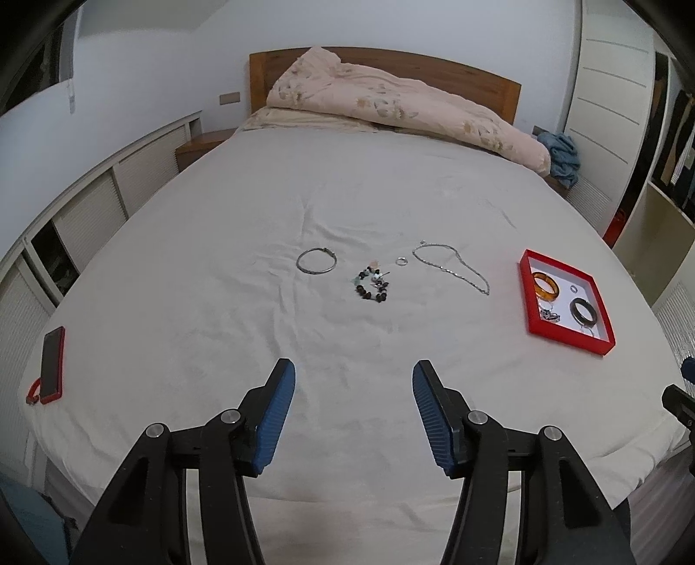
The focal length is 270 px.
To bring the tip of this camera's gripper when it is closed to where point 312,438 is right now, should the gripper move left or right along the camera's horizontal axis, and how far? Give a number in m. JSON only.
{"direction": "left", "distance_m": 0.044}

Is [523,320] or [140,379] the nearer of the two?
[140,379]

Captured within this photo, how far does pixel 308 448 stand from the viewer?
0.250 m

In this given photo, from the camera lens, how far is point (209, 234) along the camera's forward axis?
50.8 cm

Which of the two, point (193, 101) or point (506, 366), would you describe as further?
point (193, 101)

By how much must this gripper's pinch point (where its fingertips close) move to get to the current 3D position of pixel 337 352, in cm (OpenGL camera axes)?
(-2.0, -3.7, -20.7)

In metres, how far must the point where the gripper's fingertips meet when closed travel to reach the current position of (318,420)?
0.181

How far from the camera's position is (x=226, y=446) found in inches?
2.38

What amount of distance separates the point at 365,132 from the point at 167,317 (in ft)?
4.046

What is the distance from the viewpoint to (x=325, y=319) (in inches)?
14.71

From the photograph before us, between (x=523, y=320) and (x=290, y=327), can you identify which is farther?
(x=523, y=320)

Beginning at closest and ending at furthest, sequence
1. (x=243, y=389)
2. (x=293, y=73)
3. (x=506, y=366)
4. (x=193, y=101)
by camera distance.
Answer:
(x=243, y=389)
(x=506, y=366)
(x=293, y=73)
(x=193, y=101)

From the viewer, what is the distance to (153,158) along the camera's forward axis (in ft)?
3.705

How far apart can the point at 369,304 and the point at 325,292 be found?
0.233 feet

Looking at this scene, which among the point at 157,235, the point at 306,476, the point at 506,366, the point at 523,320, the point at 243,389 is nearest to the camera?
the point at 306,476

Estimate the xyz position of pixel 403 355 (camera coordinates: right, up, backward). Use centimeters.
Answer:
(6.5, -7.8, -34.0)

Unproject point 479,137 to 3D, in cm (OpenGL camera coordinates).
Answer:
(66.3, 83.2, -111.4)

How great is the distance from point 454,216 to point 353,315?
0.408 metres

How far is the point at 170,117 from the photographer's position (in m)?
1.120

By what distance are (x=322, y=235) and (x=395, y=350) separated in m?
0.277

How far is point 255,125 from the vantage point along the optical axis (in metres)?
1.196

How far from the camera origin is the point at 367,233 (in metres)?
0.525

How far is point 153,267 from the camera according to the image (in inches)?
16.86

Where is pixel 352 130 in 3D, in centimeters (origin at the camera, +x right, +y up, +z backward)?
(-0.4, 84.6, -118.5)

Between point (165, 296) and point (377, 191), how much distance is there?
0.561 meters

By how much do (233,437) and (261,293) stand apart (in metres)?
0.353

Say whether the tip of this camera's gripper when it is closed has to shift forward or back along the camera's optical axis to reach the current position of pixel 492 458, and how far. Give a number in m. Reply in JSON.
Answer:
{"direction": "back", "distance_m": 0.074}
